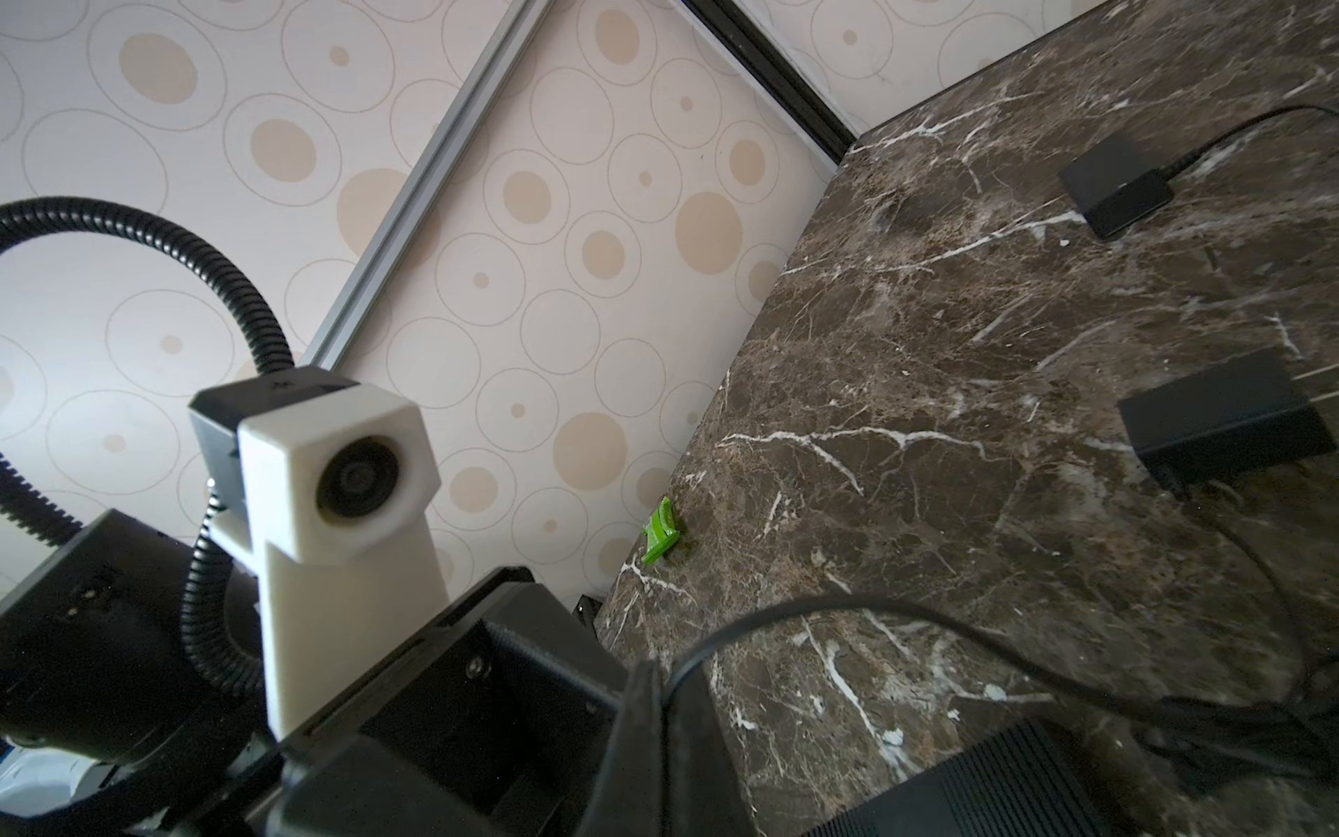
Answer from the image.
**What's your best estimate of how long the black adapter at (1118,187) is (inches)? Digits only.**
2.0

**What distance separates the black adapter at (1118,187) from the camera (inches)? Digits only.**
10.4

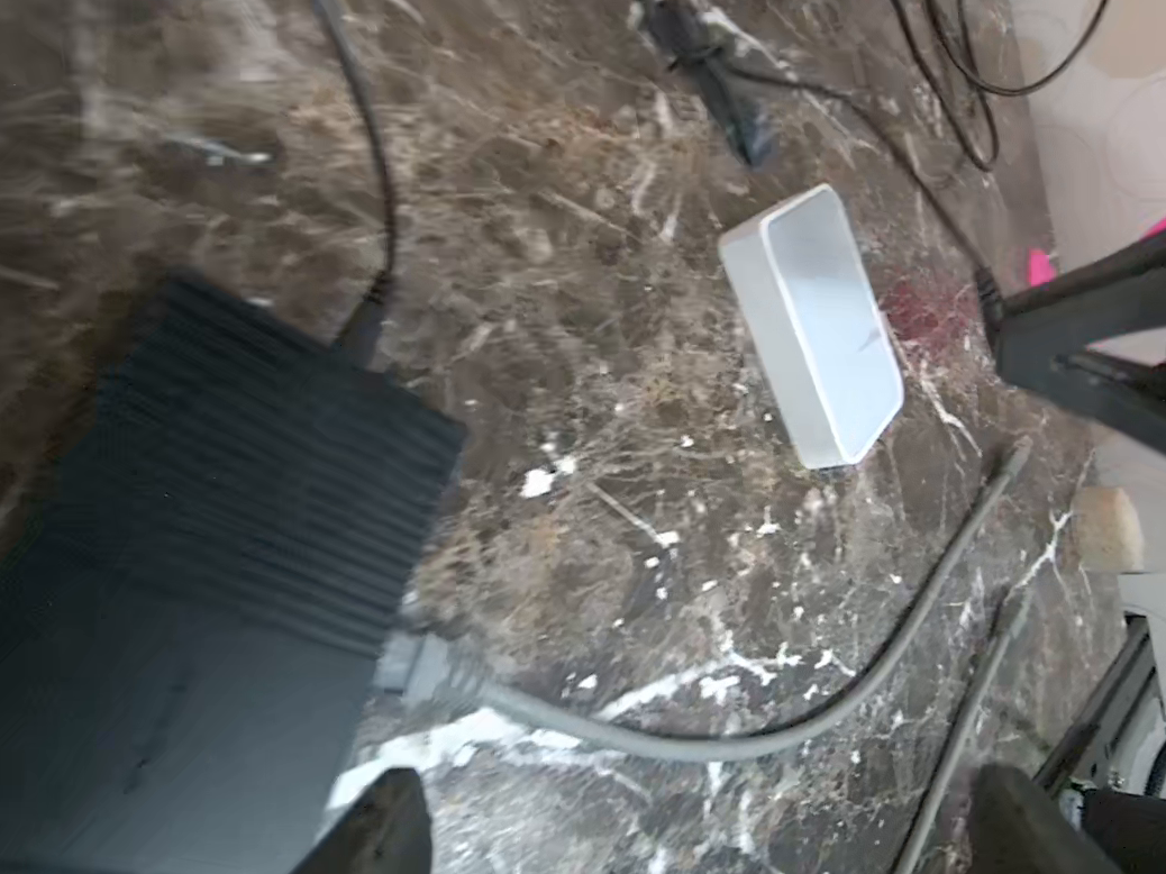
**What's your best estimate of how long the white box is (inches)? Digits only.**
4.1

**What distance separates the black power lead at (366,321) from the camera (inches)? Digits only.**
6.8

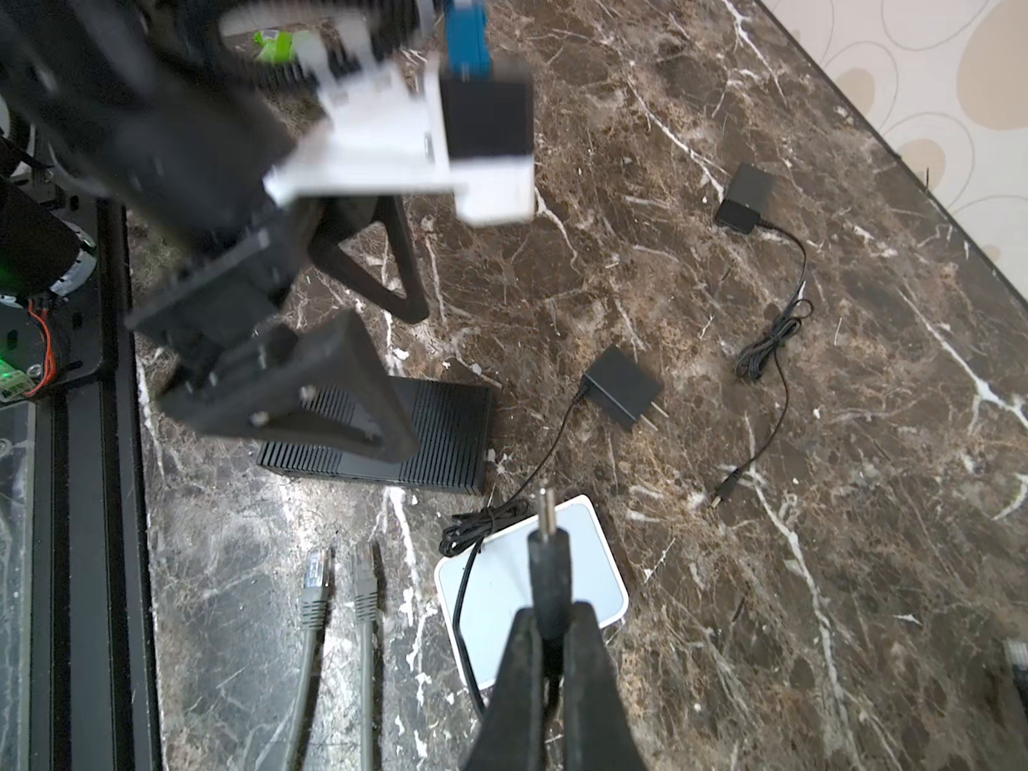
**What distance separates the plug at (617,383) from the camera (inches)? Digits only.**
12.1

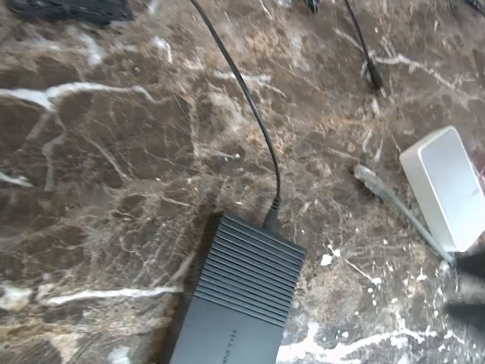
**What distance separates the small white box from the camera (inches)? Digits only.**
13.1

